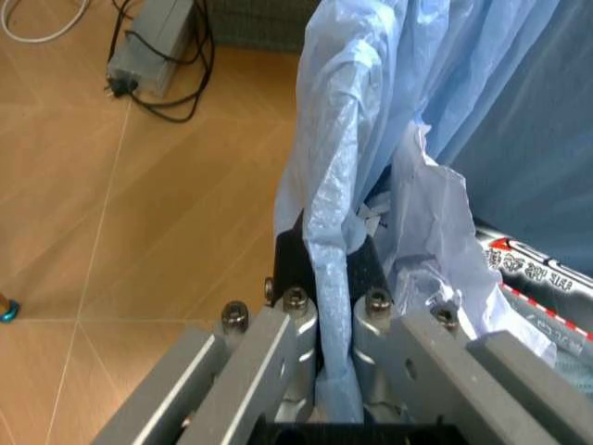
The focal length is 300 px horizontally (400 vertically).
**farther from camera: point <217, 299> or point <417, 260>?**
Point <217, 299>

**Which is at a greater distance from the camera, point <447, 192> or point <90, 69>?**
Point <90, 69>

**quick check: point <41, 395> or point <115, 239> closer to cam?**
Point <41, 395>

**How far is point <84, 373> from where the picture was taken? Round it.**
0.54 m

